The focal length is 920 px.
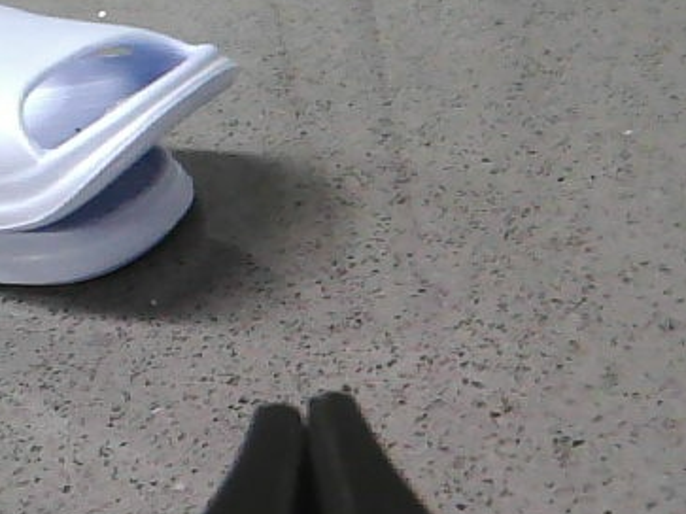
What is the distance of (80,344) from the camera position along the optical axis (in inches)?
12.57

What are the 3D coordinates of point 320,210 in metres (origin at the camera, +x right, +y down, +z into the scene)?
(-0.009, -0.018, 0.351)

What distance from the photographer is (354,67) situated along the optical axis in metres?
0.439

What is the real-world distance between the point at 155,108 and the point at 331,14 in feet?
0.789

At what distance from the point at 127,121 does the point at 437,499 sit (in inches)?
5.38

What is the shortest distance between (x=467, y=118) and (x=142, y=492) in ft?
0.661

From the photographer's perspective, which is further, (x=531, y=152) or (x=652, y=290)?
(x=531, y=152)

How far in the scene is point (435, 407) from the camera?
0.265m

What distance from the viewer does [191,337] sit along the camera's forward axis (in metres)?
0.310

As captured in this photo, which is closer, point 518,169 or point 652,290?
point 652,290

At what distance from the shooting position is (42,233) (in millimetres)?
324

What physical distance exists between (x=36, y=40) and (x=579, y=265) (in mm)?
193

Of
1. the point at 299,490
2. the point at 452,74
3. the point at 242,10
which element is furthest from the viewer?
the point at 242,10

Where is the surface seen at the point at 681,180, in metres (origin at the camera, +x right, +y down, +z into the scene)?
(0.114, -0.026, 0.319)

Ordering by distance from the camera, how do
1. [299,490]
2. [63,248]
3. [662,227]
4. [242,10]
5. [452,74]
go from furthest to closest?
1. [242,10]
2. [452,74]
3. [63,248]
4. [662,227]
5. [299,490]

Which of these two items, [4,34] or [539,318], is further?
[4,34]

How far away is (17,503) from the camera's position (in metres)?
0.270

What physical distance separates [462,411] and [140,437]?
0.097 meters

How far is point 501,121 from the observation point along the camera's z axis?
37.2 cm

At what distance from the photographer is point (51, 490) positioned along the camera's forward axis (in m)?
0.271

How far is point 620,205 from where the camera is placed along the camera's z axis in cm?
31.6

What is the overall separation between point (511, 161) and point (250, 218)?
0.102 m

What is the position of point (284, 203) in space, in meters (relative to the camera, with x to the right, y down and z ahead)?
(-0.023, -0.021, 0.361)
